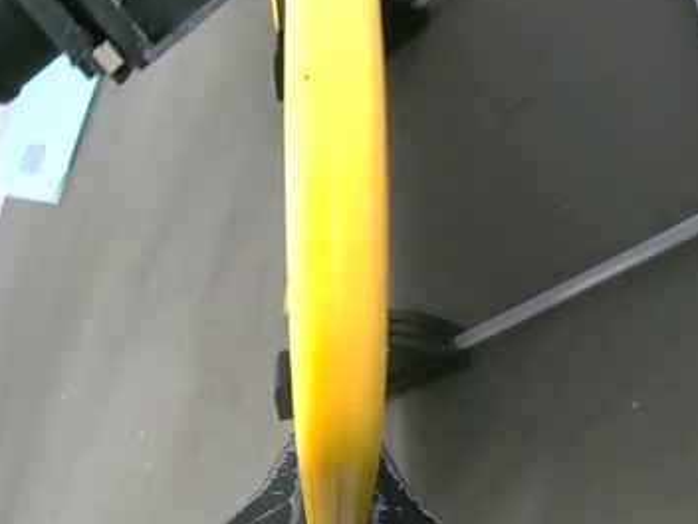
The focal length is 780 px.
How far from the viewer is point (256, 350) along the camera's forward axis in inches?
13.46

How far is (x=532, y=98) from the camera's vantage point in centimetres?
26.1

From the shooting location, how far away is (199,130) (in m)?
0.47

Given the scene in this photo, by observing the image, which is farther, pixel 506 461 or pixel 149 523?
pixel 149 523

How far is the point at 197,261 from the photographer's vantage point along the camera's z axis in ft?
1.36

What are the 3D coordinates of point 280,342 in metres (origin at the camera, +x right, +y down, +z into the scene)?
(-0.029, 0.034, 0.328)

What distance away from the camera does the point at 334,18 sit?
0.277 ft

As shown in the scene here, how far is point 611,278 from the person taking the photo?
0.700 ft

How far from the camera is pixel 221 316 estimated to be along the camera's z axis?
37.5 centimetres

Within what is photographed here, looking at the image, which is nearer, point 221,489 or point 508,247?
point 508,247

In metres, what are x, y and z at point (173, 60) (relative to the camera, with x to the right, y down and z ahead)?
(-0.117, -0.133, 0.534)

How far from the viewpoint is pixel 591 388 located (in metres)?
0.21

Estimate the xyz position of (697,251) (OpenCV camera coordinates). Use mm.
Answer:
(89, -3, 197)

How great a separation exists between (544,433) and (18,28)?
23.6 centimetres

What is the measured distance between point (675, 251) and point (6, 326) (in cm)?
58.8

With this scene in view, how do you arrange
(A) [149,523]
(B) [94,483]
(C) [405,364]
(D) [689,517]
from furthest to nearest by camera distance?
(B) [94,483] → (A) [149,523] → (C) [405,364] → (D) [689,517]

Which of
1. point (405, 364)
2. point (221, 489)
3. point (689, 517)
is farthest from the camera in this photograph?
point (221, 489)

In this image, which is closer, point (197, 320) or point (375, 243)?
point (375, 243)

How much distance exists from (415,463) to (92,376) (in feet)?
0.96

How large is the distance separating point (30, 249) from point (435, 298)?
0.50 metres

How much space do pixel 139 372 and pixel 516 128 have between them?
0.852 feet

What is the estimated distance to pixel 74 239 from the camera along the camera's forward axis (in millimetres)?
586
